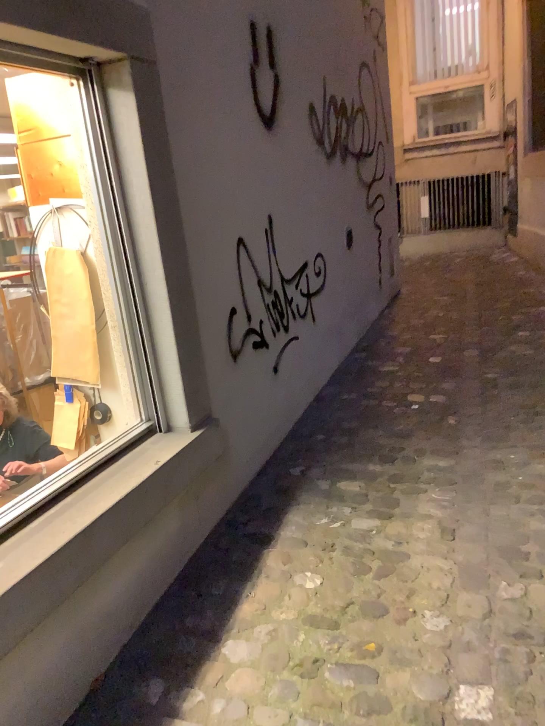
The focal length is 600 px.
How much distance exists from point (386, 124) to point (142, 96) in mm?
3551

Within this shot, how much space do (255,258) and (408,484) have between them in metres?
1.12

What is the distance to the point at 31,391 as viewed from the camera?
1578 mm

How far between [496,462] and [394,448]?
41 cm

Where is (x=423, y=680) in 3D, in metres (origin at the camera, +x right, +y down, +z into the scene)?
(0.37, 0.80, 1.47)

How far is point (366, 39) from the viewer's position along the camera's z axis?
4336 millimetres

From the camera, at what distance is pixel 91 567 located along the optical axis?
1546 millimetres

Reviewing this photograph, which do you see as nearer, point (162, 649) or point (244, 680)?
point (244, 680)

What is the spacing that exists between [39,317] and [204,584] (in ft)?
3.13

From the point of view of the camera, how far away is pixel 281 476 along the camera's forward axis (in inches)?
96.3

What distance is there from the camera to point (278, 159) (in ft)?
9.11

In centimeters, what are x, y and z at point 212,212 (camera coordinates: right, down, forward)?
(-21, -52, 221)

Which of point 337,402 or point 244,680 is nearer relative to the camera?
point 244,680

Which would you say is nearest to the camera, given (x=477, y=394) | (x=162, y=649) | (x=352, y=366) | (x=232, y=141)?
(x=162, y=649)

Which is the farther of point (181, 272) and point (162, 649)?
point (181, 272)

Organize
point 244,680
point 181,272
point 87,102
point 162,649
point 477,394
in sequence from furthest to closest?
point 477,394 → point 181,272 → point 87,102 → point 162,649 → point 244,680

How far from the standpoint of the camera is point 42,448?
160cm

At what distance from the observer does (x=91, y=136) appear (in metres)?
1.81

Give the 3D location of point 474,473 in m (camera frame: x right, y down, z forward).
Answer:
(0.77, 0.45, 2.29)

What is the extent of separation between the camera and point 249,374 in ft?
8.25

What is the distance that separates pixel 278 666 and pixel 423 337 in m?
2.67

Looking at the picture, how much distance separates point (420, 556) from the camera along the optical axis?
190 centimetres

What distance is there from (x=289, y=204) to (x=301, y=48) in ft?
2.75
